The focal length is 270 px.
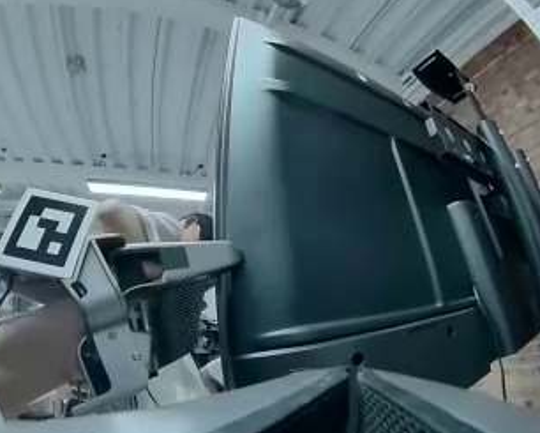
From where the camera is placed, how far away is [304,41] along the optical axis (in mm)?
1588

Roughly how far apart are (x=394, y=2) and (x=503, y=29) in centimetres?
70.7

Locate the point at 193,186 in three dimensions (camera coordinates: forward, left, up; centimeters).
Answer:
(319.7, 89.5, 34.9)

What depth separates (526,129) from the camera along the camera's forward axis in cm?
92.4

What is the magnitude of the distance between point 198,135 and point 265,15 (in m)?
1.34

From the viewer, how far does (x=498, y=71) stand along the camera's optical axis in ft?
3.54

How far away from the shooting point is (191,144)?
2.73 metres

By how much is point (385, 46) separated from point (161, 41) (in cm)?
156.1

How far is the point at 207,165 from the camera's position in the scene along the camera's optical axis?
3.06 meters

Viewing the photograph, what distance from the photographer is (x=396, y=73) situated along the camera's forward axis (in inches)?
72.97

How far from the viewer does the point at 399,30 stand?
1534mm

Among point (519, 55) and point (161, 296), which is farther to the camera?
point (519, 55)

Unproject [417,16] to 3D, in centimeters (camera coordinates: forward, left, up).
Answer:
(140.8, -89.4, 139.7)

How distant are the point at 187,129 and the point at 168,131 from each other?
191 millimetres

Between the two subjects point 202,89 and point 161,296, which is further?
point 202,89

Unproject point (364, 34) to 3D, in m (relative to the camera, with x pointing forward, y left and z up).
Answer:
(1.611, -0.582, 1.294)

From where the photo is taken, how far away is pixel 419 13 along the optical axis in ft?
4.53

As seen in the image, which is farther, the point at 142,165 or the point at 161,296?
the point at 142,165

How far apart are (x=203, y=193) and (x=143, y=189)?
599 mm

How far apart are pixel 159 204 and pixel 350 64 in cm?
296.3

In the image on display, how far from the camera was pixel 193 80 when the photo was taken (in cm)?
202.5

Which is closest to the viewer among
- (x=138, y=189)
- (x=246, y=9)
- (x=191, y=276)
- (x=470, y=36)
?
(x=191, y=276)

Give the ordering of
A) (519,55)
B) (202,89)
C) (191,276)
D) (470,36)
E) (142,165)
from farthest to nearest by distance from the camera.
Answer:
1. (142,165)
2. (202,89)
3. (470,36)
4. (519,55)
5. (191,276)
